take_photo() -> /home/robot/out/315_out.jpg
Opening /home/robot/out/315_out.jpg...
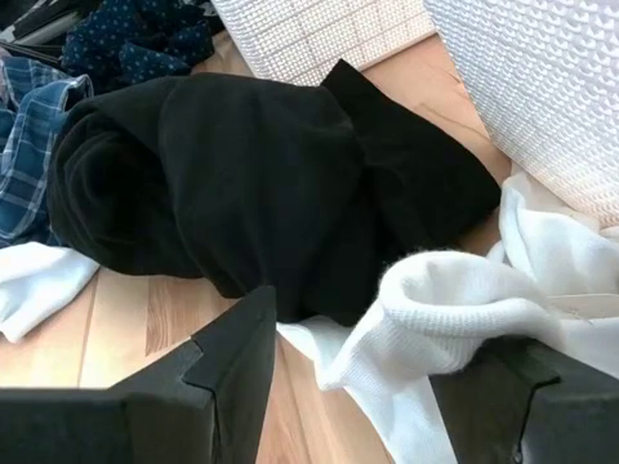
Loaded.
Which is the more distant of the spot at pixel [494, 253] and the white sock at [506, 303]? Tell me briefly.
It's the spot at pixel [494, 253].
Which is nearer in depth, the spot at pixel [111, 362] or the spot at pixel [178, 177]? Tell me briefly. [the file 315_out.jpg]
The spot at pixel [178, 177] is the nearer one.
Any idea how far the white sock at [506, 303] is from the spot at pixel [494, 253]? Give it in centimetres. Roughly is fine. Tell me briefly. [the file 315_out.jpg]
Close to 15 centimetres.
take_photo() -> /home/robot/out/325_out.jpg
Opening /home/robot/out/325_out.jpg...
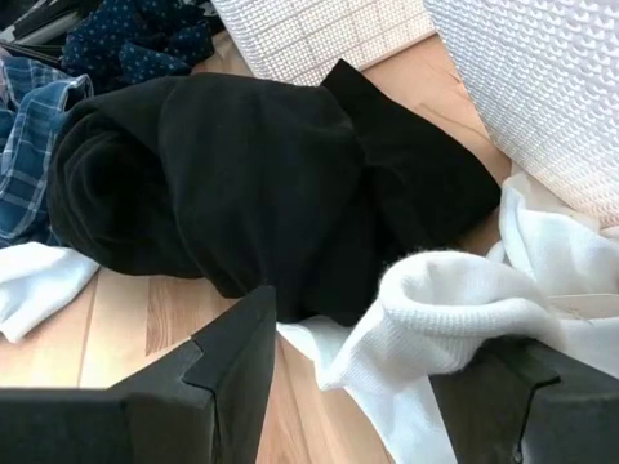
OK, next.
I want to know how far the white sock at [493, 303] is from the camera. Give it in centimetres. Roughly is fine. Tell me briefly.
The depth is 7 centimetres.
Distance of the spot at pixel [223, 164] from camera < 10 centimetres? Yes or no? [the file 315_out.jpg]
no
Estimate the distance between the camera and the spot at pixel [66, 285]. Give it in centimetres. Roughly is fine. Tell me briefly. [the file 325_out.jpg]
The camera is 29 centimetres from the spot at pixel [66, 285].
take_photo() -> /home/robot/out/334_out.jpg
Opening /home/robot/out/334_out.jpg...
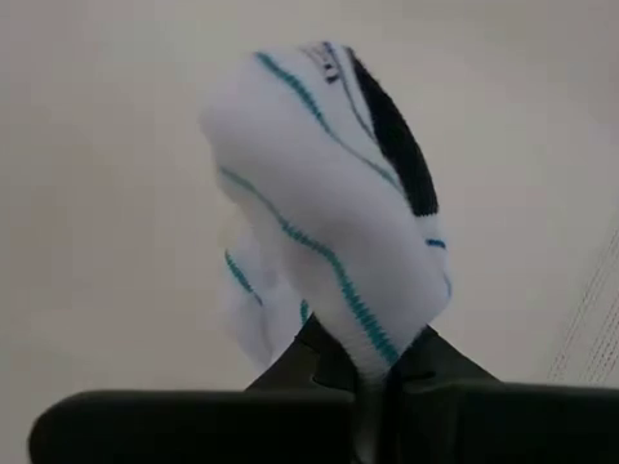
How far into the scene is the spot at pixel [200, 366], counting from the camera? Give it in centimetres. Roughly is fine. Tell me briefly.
I'd estimate 23 centimetres.
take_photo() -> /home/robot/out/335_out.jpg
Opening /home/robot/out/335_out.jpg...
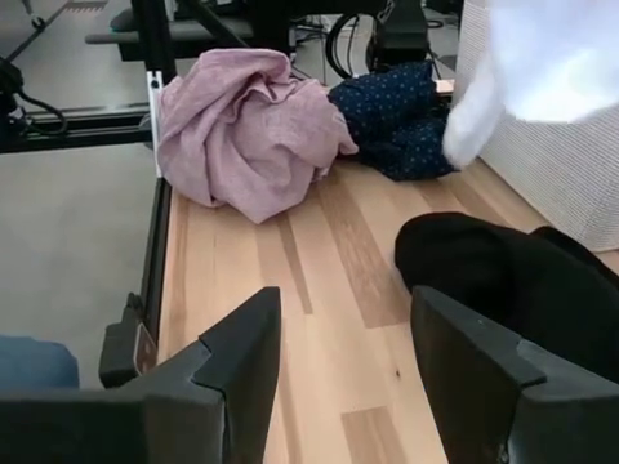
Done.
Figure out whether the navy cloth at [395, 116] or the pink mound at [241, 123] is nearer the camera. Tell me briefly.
It looks like the pink mound is nearer.
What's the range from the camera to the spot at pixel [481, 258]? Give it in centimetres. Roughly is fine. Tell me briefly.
35 centimetres.
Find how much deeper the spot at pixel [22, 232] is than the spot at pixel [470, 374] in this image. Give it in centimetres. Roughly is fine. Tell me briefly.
174 centimetres, approximately.
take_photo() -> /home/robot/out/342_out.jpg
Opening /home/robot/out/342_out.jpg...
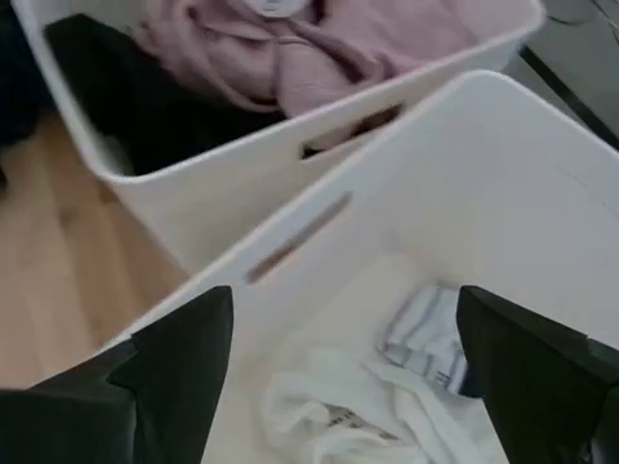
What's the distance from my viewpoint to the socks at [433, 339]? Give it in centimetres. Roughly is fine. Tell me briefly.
It's about 38 centimetres away.
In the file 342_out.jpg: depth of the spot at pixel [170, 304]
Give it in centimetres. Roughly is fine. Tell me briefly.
Depth: 17 centimetres.
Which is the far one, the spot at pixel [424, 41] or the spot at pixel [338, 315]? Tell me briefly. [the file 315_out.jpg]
Probably the spot at pixel [424, 41].
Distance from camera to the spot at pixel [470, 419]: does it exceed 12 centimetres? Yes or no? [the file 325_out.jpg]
no
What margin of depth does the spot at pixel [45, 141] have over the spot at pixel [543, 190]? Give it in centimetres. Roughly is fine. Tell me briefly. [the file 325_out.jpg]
12 centimetres behind.
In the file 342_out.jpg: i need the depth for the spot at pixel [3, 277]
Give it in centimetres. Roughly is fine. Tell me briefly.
38 centimetres from the camera.
